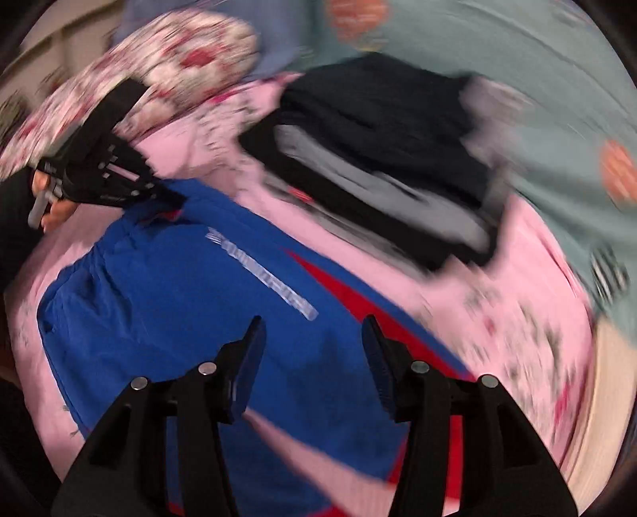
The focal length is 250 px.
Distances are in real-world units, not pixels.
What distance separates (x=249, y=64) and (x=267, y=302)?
522mm

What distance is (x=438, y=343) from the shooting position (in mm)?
205

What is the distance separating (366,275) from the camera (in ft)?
0.824

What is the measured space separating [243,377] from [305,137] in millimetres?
191

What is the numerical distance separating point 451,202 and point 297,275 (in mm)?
148

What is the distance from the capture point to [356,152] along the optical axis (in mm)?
178

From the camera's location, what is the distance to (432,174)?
5.86 inches

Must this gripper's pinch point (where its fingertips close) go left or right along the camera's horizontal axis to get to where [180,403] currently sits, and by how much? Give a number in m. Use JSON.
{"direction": "left", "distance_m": 0.040}

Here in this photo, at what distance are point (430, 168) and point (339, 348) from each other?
16.2 centimetres

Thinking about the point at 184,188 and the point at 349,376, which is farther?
the point at 184,188

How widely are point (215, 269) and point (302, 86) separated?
18.6 centimetres

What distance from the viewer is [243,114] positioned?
1.194 ft

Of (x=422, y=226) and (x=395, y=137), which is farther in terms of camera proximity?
(x=422, y=226)

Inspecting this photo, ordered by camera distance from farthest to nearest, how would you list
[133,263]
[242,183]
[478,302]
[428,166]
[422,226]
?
[242,183], [478,302], [133,263], [422,226], [428,166]

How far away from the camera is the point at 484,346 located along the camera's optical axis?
0.222 m

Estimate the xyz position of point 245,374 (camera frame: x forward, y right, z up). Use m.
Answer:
(0.078, -0.026, -0.041)

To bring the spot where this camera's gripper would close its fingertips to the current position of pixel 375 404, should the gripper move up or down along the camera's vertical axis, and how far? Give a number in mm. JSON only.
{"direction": "down", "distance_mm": 89}

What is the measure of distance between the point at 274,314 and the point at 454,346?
192mm

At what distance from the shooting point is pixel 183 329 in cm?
18.8

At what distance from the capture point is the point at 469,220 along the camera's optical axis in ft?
0.487

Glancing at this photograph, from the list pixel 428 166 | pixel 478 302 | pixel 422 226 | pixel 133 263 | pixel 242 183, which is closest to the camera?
pixel 428 166

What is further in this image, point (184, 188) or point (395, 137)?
point (184, 188)

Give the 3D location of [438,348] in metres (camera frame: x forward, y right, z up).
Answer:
(0.202, 0.117, -0.085)

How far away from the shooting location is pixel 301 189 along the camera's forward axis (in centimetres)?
21.9

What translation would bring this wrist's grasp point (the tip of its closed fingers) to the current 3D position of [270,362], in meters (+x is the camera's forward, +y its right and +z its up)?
(0.057, -0.038, -0.048)

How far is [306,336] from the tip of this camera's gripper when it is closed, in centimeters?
8.0

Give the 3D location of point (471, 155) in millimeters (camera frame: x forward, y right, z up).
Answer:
(130, 106, 71)
